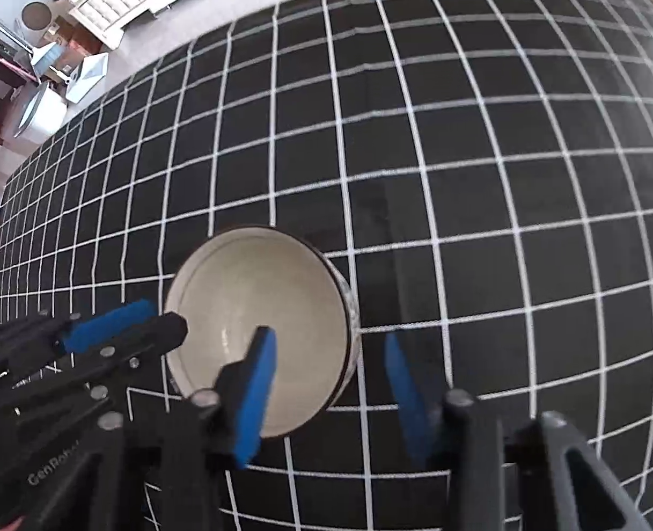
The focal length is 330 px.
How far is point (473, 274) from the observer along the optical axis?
0.18 metres

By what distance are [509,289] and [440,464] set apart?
0.13 meters

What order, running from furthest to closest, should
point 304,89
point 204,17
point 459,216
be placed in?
point 204,17 > point 304,89 > point 459,216

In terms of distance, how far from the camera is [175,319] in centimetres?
14.6

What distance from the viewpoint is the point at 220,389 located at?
3.41 inches

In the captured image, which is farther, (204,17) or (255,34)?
(204,17)

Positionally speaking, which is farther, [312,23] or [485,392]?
[312,23]

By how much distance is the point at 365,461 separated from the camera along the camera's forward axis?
17.6 centimetres

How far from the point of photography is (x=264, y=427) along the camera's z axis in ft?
0.47

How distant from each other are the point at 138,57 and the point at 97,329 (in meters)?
1.49

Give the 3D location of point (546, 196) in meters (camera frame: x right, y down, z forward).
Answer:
(0.138, -0.042, 0.170)

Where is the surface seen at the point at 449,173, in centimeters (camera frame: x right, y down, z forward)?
(7.7, -5.7, 19.0)

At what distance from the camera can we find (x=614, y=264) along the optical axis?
5.88 inches

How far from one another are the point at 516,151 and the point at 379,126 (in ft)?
0.31

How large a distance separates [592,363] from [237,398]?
0.648ft

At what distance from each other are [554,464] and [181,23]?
1.56 meters

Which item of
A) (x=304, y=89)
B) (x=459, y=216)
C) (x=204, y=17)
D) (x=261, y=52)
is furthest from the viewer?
(x=204, y=17)

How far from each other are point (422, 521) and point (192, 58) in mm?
456

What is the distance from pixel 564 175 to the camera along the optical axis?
0.17m

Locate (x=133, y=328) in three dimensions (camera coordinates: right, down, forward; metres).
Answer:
(-0.087, 0.029, 0.129)

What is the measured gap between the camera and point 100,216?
281 mm

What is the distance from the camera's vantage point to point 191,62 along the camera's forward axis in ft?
0.92

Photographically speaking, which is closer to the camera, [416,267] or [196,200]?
[416,267]
